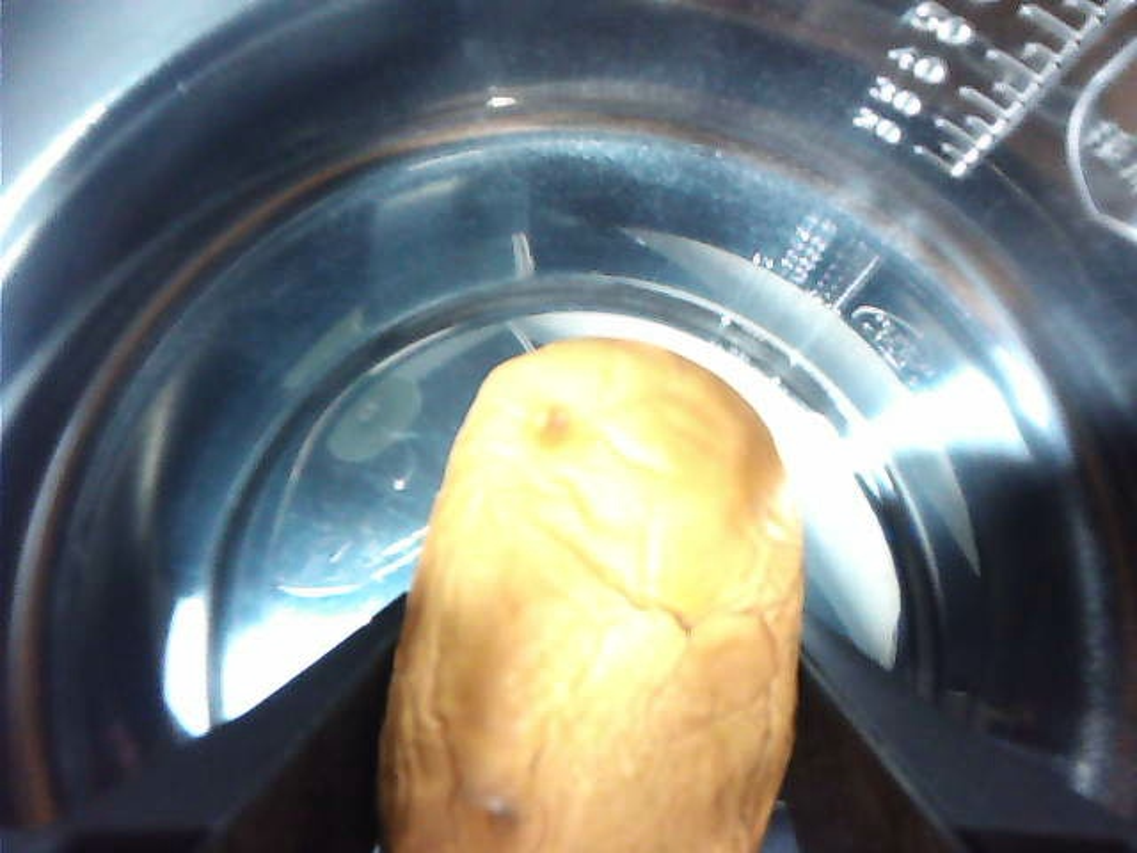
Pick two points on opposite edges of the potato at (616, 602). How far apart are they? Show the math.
True size ≈ 4.4 cm
Edges: (411, 590), (801, 614)
Size in the image = √((801 - 411)² + (614 - 590)²) = 391 px
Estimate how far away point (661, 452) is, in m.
0.086
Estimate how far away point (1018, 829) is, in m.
0.066
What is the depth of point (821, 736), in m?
0.086
